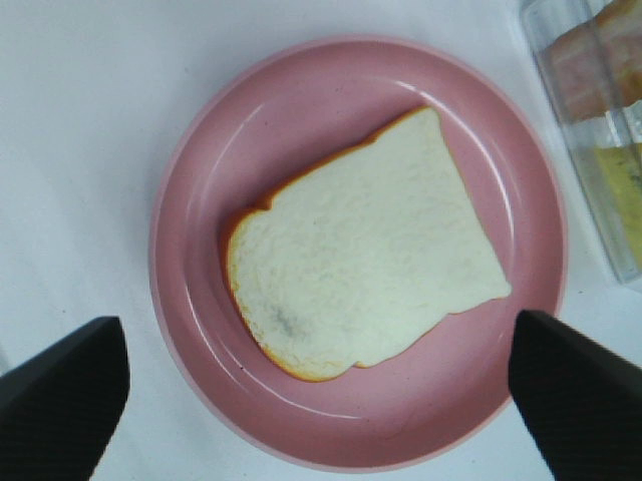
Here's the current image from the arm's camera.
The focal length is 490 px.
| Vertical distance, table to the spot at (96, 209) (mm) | 0 |
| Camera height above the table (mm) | 261 |
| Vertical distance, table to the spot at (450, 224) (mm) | 26 |
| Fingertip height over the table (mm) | 145 |
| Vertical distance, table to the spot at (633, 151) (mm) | 51 |
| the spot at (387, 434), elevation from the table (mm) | 17 |
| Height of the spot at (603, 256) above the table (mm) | 0 |
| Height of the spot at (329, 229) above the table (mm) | 27 |
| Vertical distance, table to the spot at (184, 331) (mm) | 23 |
